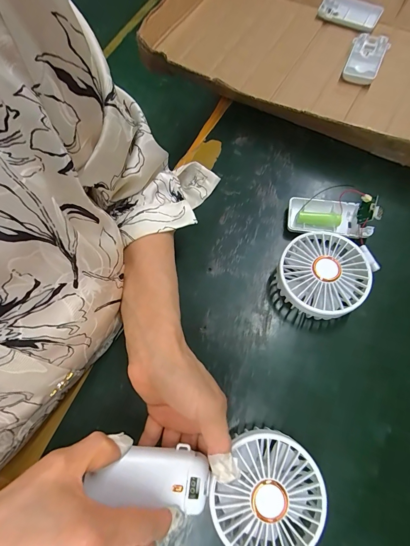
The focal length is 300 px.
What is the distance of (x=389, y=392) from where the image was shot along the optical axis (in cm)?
28.5

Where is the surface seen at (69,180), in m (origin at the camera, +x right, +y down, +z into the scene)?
(-0.087, -0.059, 0.190)

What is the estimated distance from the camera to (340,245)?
31.2 cm

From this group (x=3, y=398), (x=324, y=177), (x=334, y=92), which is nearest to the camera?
(x=3, y=398)

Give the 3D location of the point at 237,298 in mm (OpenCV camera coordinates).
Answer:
(36, 27, 325)

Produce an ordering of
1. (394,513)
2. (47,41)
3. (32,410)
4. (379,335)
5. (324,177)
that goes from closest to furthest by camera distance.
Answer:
(47,41) < (32,410) < (394,513) < (379,335) < (324,177)

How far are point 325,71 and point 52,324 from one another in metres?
0.513

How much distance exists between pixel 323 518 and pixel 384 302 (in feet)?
0.683

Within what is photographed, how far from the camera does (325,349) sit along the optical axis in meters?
0.302

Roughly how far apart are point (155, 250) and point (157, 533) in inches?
8.07

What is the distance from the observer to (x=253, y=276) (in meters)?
0.336

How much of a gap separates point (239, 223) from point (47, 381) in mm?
253

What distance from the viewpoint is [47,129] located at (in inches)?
6.67

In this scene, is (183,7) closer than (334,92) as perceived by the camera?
No

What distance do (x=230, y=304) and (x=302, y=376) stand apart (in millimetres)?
101

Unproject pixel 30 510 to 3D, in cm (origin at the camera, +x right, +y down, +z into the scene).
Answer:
(-9.6, 13.1, 16.4)

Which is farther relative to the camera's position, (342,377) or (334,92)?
(334,92)

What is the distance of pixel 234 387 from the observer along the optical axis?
0.293 meters

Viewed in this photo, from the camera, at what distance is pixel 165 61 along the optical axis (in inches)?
16.08

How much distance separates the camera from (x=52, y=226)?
16.5cm

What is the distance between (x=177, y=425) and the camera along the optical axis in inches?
10.03

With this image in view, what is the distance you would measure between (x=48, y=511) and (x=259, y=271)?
26.4 cm

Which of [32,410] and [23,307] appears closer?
[23,307]
